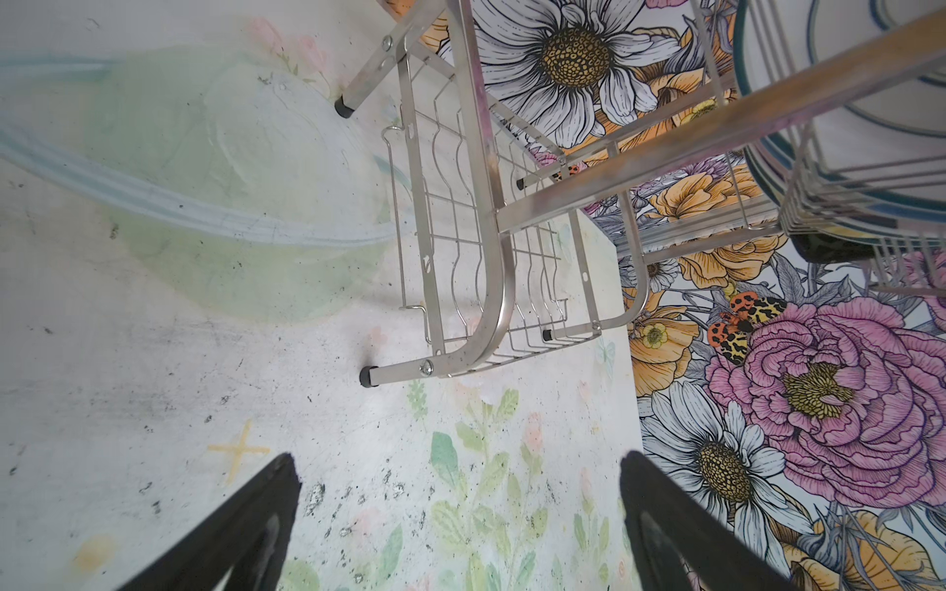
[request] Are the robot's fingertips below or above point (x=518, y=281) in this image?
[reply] below
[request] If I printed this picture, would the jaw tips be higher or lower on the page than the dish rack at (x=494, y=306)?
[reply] lower
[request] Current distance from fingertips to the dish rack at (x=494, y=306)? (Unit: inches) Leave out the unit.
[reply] 3.7
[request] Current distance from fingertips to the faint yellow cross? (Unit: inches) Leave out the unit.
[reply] 6.8
